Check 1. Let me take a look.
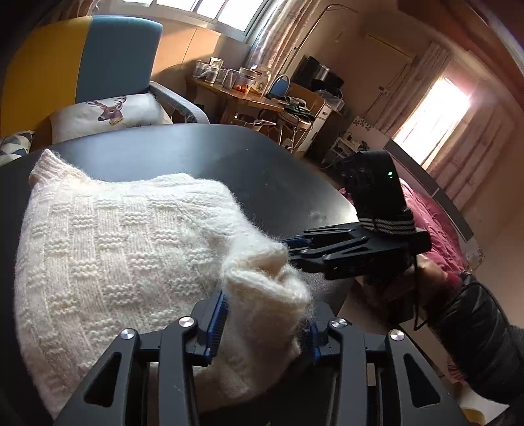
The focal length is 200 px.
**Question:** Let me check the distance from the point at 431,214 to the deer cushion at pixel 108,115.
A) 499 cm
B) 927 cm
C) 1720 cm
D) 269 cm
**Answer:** D

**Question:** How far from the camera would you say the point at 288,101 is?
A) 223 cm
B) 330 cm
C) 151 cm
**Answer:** C

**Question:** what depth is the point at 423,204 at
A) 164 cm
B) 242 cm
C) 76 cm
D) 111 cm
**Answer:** A

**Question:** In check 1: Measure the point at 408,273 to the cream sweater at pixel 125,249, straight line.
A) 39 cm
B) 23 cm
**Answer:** B

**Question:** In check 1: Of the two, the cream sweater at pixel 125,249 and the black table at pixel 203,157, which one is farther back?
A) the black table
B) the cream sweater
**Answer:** A

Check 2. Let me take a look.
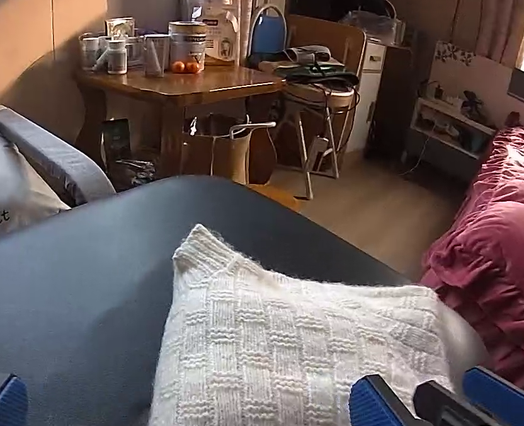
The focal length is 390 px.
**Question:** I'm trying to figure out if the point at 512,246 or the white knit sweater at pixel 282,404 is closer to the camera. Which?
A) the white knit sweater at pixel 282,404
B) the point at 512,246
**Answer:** A

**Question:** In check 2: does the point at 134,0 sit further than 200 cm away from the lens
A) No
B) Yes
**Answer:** A

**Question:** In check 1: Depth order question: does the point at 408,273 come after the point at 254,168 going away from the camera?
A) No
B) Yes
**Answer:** A

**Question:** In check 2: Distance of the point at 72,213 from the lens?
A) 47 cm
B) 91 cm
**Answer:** A

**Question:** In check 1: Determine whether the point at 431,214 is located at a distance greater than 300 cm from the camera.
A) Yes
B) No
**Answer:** B

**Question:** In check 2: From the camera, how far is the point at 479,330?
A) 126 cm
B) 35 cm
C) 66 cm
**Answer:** C

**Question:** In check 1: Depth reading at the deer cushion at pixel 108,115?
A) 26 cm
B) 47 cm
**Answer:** B

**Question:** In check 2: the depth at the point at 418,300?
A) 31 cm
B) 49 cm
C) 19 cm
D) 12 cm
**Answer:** A

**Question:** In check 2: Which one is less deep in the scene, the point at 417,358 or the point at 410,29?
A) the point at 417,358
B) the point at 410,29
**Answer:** A

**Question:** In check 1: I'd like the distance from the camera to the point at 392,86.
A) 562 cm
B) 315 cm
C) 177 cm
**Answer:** C

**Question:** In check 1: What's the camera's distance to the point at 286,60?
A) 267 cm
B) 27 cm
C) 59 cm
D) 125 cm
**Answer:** D

